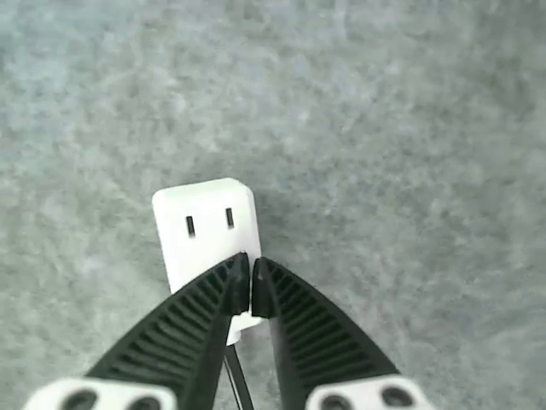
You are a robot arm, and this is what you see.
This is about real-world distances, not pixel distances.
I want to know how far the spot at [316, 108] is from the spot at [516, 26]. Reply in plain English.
Roughly 6.8cm.
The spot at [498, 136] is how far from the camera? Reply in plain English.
Roughly 12.9cm from the viewpoint.
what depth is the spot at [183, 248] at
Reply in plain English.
Looks like 12.4cm.
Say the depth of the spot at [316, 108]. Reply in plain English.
It's about 13.0cm away.
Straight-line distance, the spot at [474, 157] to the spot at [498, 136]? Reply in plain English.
Straight line: 1.0cm.
